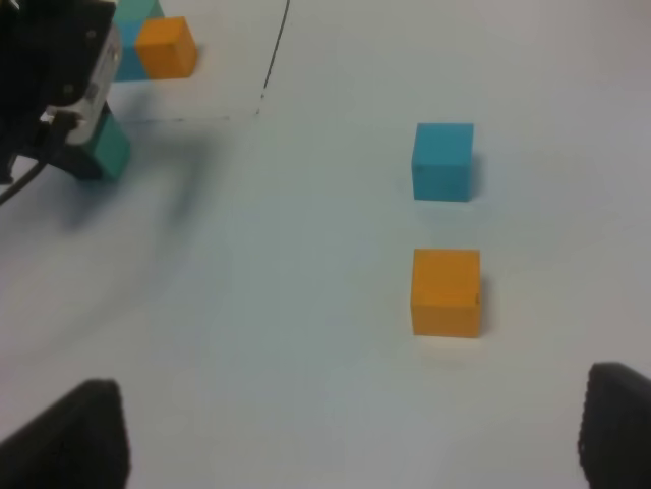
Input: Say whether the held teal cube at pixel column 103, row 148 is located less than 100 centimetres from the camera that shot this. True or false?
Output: True
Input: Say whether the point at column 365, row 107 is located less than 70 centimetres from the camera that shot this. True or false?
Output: True
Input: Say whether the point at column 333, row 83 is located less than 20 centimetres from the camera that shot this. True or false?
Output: False
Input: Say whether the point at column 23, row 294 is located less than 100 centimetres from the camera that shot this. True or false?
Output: True
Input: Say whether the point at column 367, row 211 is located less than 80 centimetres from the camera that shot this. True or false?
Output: True
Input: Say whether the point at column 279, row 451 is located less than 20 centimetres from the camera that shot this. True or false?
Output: False
